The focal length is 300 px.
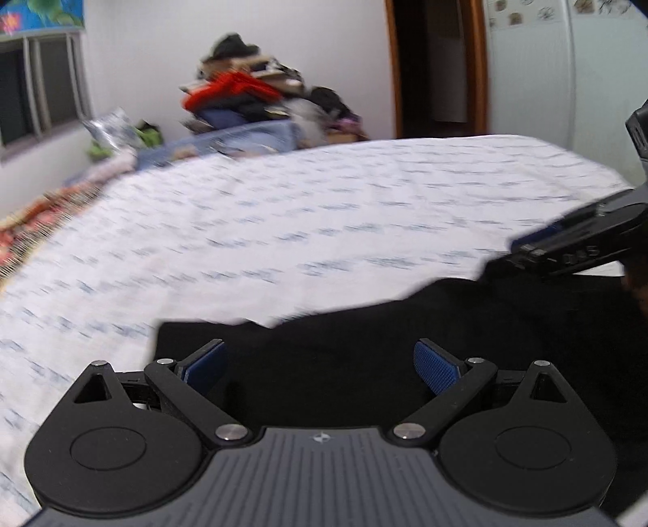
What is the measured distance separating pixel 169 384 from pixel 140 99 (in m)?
3.121

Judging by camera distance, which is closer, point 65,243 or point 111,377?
point 111,377

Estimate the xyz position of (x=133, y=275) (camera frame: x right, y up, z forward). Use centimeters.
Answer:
(-21.6, -0.8, 30.2)

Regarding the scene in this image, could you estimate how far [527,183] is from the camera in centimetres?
41.1

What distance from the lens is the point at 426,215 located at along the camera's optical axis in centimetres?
34.6

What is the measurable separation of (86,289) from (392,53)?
8.864 feet

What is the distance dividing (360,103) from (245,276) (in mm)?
2563

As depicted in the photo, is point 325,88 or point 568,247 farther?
point 325,88

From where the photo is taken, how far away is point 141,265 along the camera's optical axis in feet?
1.042

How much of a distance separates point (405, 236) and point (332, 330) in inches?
6.28

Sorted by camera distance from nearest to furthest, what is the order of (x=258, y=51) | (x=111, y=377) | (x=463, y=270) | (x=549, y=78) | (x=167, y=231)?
(x=111, y=377)
(x=463, y=270)
(x=167, y=231)
(x=549, y=78)
(x=258, y=51)

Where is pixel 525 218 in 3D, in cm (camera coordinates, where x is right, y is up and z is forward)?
(26.1, 6.4, 32.2)

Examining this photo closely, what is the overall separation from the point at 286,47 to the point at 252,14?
44.9 centimetres

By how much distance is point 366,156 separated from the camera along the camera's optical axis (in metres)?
0.591

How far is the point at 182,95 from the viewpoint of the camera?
7.232 feet

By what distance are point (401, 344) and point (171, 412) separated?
0.145 metres

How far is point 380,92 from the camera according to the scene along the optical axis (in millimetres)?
2294

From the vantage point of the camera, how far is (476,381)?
80 millimetres

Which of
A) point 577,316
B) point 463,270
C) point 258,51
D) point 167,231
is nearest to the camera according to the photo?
point 577,316

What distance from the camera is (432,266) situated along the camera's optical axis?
264mm

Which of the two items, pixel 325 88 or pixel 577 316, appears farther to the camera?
pixel 325 88

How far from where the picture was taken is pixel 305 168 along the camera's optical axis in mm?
562

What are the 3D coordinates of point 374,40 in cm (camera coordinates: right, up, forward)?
(44.3, 191.3, 200.2)
